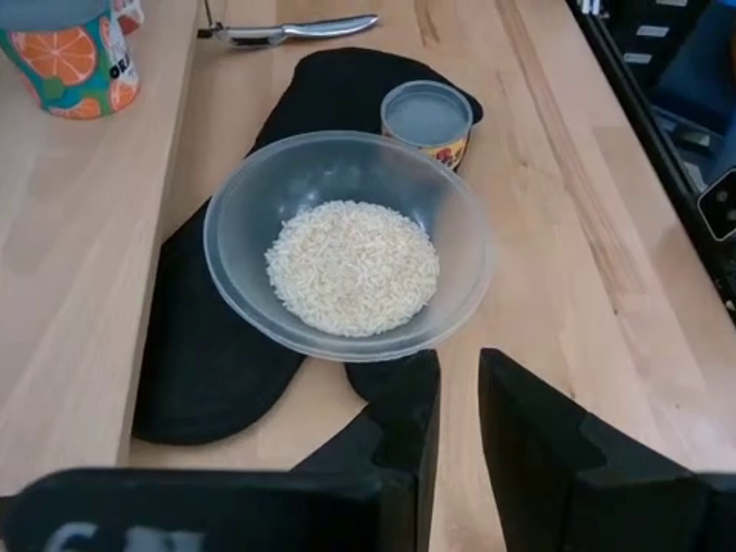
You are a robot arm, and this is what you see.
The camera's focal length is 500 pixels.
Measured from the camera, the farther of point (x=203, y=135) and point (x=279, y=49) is point (x=279, y=49).
